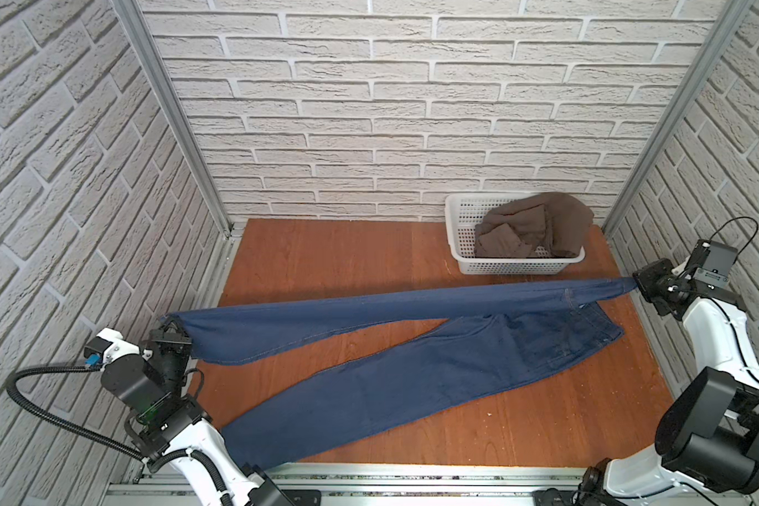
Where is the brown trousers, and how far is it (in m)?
(549, 225), 1.139 m
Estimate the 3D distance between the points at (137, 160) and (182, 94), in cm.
21.4
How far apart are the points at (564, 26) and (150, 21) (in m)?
0.87
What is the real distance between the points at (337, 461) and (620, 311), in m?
0.80
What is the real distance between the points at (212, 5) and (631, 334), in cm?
121.5
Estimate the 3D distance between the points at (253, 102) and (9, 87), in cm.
48.5
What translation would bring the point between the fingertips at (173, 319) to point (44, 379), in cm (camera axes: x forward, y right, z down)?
-13.4, -12.4, 7.5
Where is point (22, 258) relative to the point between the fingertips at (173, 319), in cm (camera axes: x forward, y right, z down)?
-17.6, -11.9, -11.2
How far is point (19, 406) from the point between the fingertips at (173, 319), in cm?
26.2
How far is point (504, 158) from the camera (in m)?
1.11
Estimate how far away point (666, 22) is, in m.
0.84
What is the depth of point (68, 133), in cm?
66.3
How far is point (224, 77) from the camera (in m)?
0.93
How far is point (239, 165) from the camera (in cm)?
111.5
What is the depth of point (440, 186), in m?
1.18
